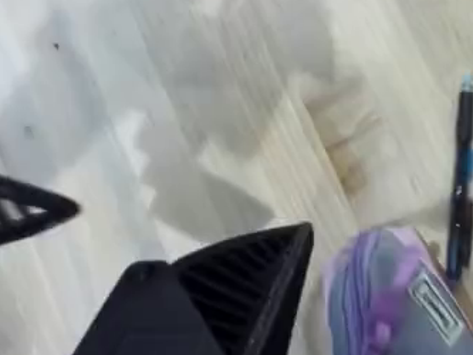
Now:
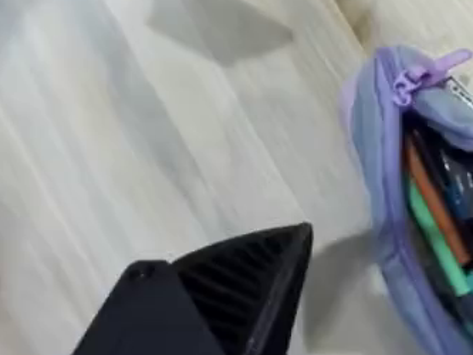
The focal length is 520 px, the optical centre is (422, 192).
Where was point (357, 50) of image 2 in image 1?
[342, 201]
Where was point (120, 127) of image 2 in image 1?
[121, 252]
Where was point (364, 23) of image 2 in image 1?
[351, 175]
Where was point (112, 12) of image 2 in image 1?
[124, 145]
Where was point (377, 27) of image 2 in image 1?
[363, 180]
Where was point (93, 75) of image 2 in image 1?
[103, 202]
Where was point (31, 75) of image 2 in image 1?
hidden
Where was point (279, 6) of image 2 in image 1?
[272, 151]
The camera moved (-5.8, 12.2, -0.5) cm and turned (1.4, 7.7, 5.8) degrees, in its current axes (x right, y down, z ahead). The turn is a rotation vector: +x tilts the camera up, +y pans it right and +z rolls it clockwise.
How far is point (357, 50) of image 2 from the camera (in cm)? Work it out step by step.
Match in image 1: (342, 201)
Lens distortion: small
Corrected for the turn = (342, 201) rotated by (-1.4, -7.7, -5.8) degrees = (271, 226)
Parallax in y = 226 - 50 = 176 px
Pixels from centre = 226 - 192 = 34 px
Depth = (focal length * move down - pixels from centre * move ahead) / parallax = (520 * 12.2 - 34 * (-0.5)) / 176 = (6344 - (-17)) / 176 = 6361 / 176 = 36.1 cm
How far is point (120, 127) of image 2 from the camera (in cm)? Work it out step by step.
Match in image 1: (121, 252)
Lens distortion: small
Corrected for the turn = (121, 252) rotated by (-1.4, -7.7, -5.8) degrees = (27, 308)
Parallax in y = 308 - 127 = 181 px
Pixels from centre = 308 - 192 = 116 px
Depth = (focal length * move down - pixels from centre * move ahead) / parallax = (520 * 12.2 - 116 * (-0.5)) / 181 = (6344 - (-58)) / 181 = 6402 / 181 = 35.4 cm
